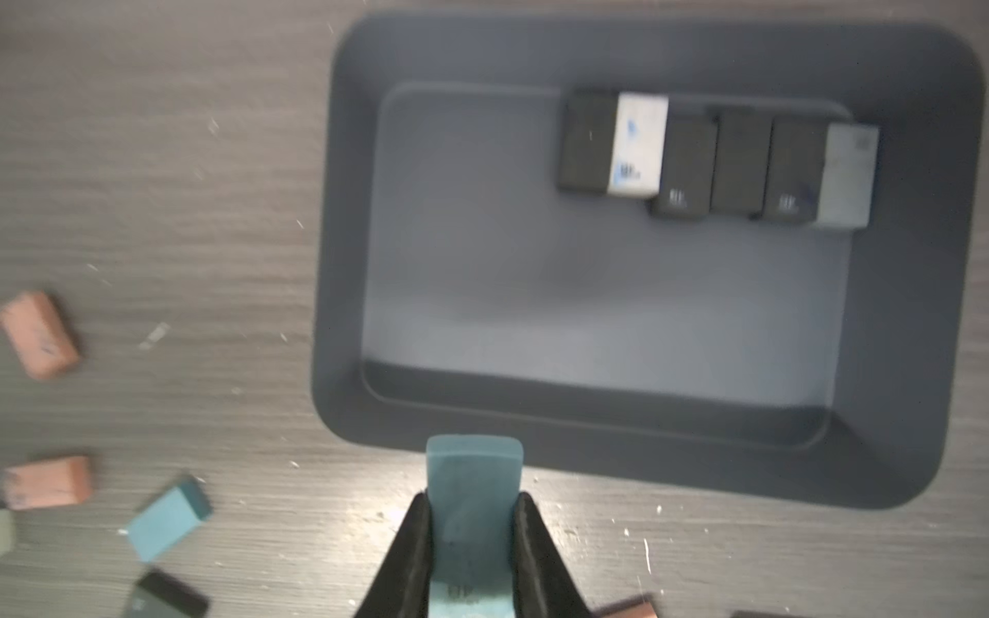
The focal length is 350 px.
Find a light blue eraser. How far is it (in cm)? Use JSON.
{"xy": [472, 464], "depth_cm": 8.4}
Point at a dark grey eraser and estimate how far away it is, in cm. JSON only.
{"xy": [743, 127], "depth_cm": 16.8}
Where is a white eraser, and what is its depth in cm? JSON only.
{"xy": [644, 110], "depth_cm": 17.1}
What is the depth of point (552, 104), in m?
0.186
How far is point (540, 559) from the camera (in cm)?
6.5
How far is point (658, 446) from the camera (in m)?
0.174
